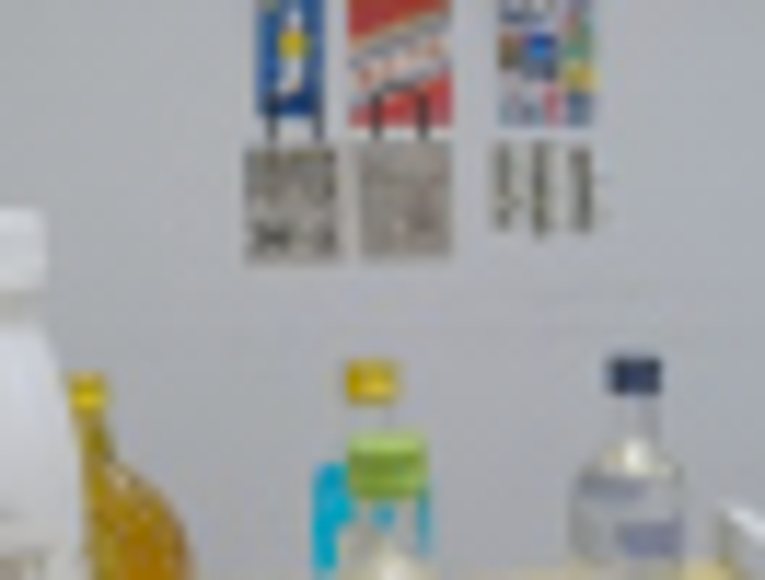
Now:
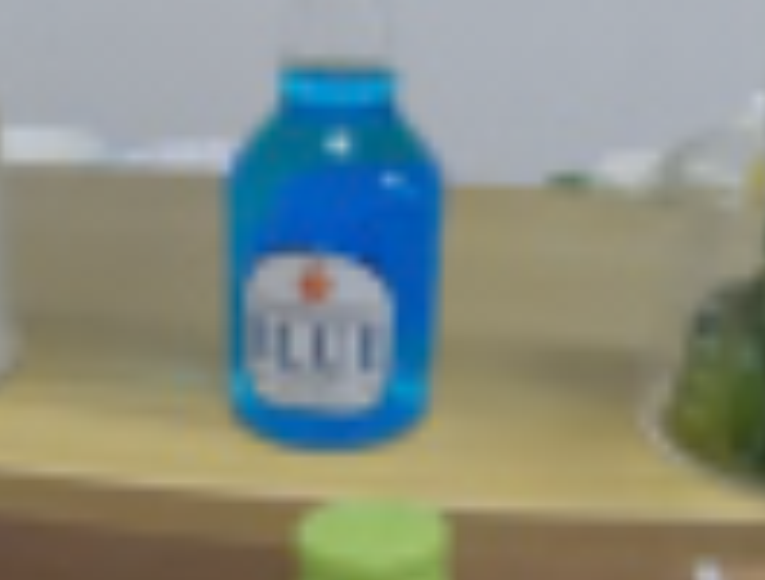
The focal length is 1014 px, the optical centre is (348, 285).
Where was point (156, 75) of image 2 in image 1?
hidden
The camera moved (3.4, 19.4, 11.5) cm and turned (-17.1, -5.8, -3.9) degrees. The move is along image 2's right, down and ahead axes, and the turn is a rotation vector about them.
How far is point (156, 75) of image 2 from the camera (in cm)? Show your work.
In image 1: hidden, so can't triangulate
Depth ~ 201.3 cm
